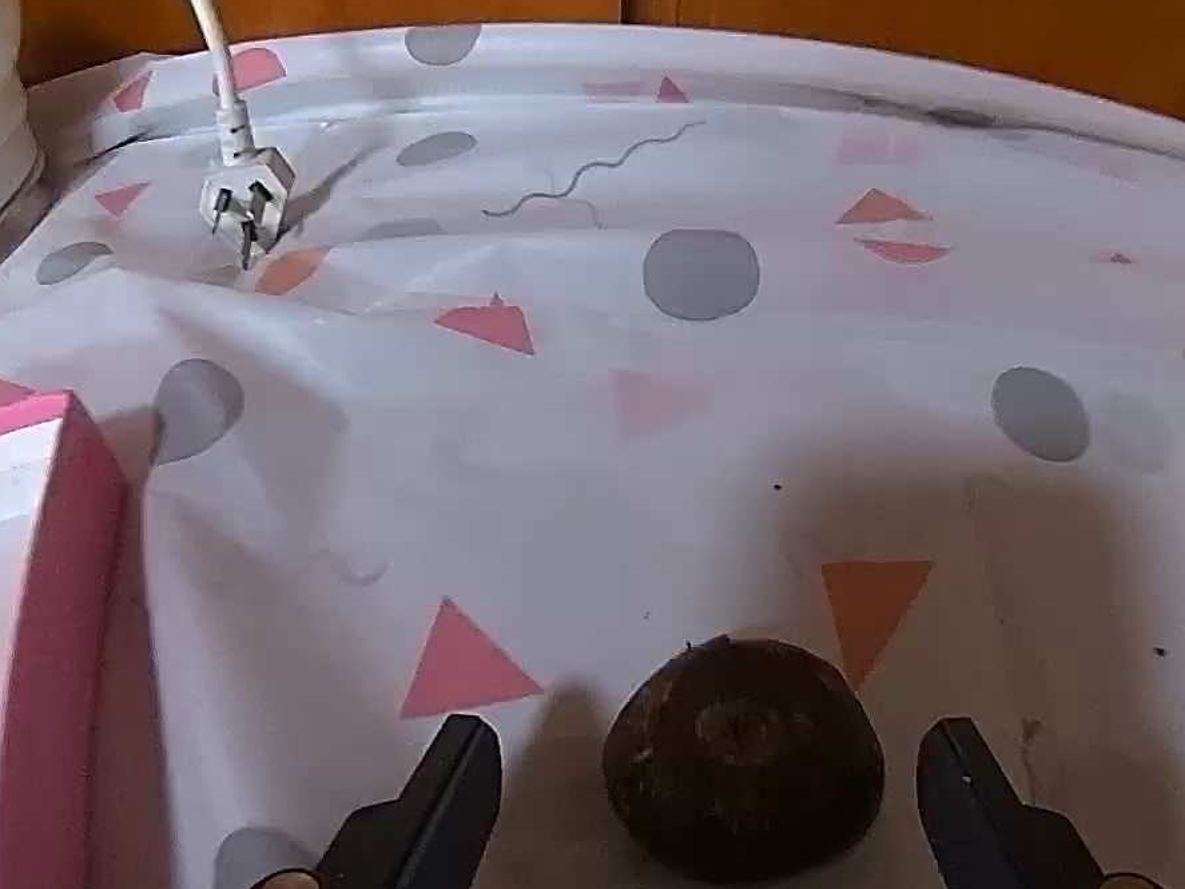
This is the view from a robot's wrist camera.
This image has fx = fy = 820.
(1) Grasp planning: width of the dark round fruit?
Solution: 4.3 cm.
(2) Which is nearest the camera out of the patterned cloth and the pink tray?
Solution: The pink tray.
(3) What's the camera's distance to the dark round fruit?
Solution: 11.9 cm.
